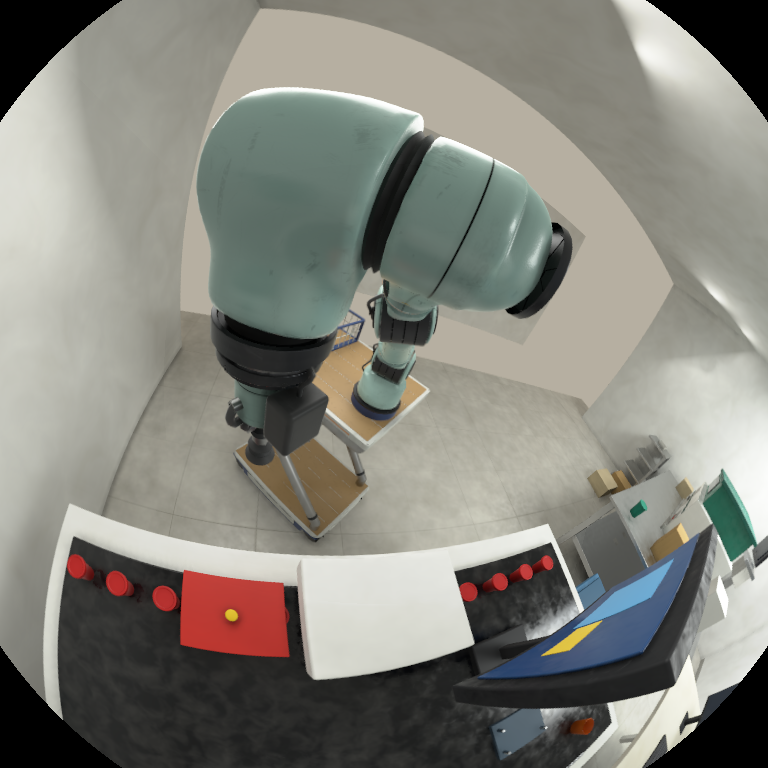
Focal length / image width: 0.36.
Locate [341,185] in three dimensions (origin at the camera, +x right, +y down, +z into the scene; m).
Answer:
(-0.012, -0.058, 0.067)

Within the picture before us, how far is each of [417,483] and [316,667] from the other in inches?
69.08

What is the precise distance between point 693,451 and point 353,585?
4.745 meters

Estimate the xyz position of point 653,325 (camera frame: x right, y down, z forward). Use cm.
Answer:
(435.3, -94.5, 296.2)

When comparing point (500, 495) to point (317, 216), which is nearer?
point (317, 216)

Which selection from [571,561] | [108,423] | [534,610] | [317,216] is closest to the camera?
[317,216]

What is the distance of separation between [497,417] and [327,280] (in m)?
3.332

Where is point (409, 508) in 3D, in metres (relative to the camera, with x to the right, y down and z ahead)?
(0.175, 0.855, 1.791)

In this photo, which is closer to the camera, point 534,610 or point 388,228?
point 388,228

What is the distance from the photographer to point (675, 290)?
99.05 inches

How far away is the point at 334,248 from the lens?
0.084 m

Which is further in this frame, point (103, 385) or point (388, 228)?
point (103, 385)

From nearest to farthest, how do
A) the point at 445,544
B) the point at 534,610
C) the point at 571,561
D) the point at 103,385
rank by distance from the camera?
the point at 534,610 → the point at 103,385 → the point at 445,544 → the point at 571,561

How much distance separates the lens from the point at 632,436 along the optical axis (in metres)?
3.171

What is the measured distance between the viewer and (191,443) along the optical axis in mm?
1515

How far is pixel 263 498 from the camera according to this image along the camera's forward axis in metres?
1.470

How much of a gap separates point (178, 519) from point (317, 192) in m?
1.735

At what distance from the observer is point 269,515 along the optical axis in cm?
140.4

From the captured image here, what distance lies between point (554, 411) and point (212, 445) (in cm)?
450.7

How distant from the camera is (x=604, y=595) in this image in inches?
16.54

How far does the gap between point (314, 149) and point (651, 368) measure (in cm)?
515.5

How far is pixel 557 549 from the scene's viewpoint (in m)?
0.854

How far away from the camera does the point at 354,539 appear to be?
148.5cm
